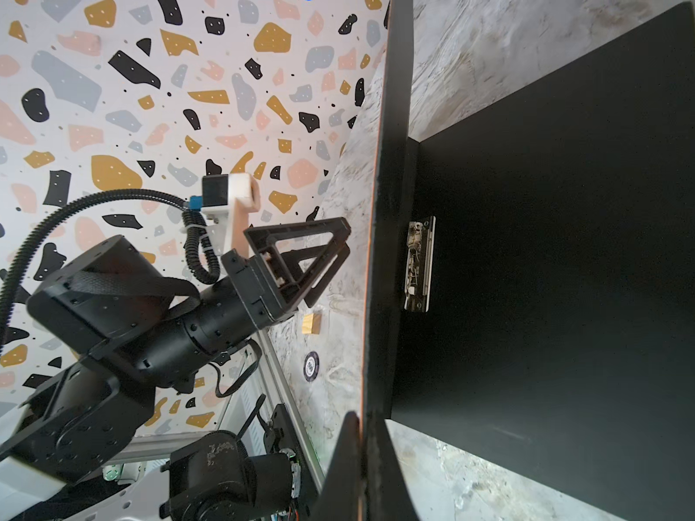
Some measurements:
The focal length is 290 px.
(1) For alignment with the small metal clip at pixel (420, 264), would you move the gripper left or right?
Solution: right
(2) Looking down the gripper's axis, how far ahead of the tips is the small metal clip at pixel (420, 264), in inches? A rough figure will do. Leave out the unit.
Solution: 8
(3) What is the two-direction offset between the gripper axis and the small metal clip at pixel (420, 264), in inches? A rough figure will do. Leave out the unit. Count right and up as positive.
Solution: (3, -2)
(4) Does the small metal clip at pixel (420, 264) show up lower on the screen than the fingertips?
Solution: no
